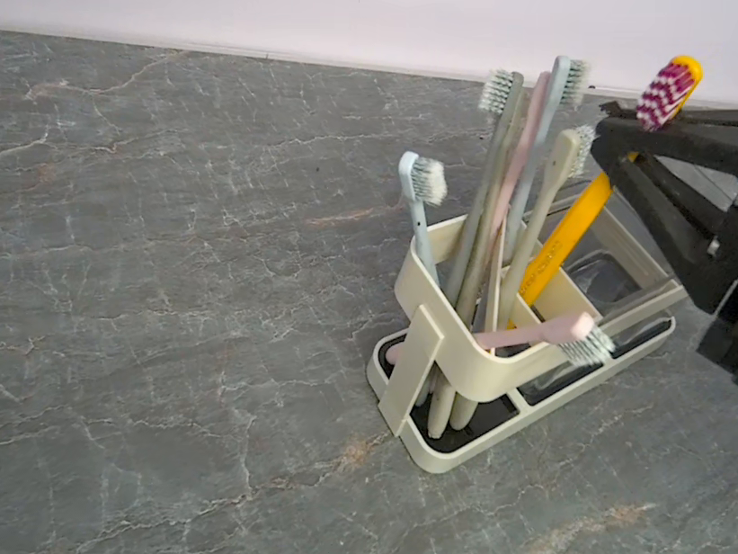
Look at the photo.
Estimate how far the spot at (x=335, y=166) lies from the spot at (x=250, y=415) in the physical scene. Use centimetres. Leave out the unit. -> 21.2
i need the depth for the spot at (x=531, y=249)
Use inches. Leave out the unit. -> 11.3
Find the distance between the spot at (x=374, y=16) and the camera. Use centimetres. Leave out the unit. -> 57.8
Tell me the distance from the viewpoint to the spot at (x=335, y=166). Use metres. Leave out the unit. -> 0.486
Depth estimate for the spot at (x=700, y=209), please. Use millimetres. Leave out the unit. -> 212
